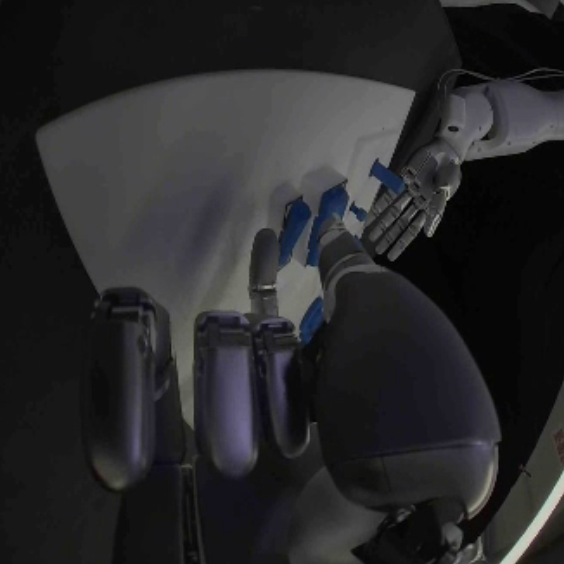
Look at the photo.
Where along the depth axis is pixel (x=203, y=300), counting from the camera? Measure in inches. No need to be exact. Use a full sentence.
Pixel (x=203, y=300) sits 6 inches from the camera.

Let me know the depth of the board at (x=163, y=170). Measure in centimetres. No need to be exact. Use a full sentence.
Looking through the camera, the board at (x=163, y=170) is about 9 centimetres away.

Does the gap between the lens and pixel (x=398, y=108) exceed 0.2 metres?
yep

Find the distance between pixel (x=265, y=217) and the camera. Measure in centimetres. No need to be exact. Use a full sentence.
The depth of pixel (x=265, y=217) is 16 centimetres.

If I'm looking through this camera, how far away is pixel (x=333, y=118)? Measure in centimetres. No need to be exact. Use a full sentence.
The range from the camera to pixel (x=333, y=118) is 16 centimetres.

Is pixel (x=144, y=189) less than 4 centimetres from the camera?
nope

